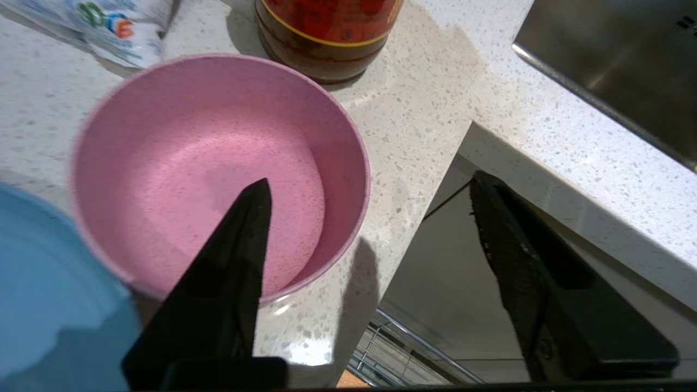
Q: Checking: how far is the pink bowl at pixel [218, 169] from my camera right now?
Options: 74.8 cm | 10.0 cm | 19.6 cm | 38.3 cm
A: 19.6 cm
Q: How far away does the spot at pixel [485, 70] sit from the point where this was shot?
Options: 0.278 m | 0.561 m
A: 0.278 m
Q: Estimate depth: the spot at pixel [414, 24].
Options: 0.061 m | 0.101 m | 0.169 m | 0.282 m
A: 0.282 m
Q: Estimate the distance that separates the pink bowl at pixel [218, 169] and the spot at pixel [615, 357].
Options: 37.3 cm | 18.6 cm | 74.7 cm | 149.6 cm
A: 18.6 cm
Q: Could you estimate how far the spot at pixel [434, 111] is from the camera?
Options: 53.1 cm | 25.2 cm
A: 25.2 cm
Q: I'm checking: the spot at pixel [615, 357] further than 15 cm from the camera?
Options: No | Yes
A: No
